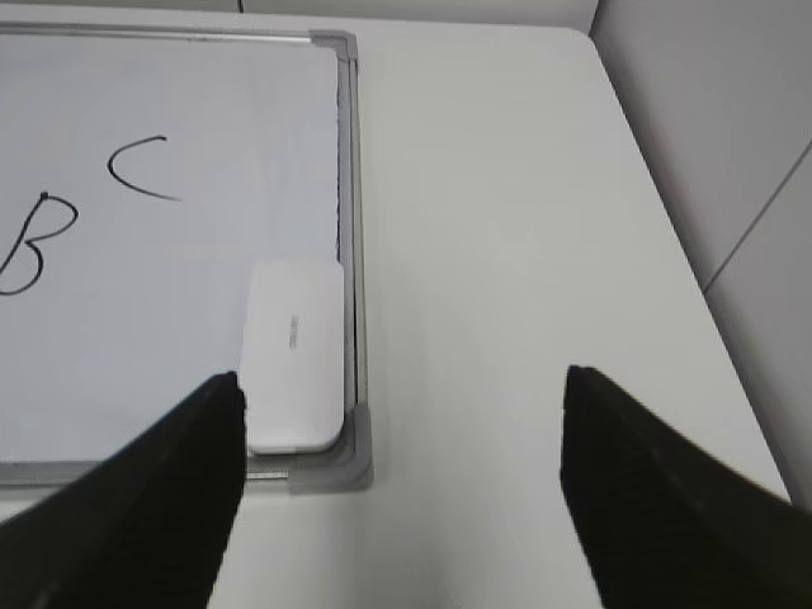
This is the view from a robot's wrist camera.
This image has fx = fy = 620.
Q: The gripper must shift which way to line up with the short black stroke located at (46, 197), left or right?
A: left
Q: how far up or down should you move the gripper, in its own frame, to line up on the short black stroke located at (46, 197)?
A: 61 millimetres down
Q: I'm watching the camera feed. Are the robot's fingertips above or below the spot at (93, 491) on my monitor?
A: above
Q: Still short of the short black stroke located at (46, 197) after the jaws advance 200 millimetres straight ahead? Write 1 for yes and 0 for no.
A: 1
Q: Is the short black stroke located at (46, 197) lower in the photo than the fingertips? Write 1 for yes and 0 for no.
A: 0
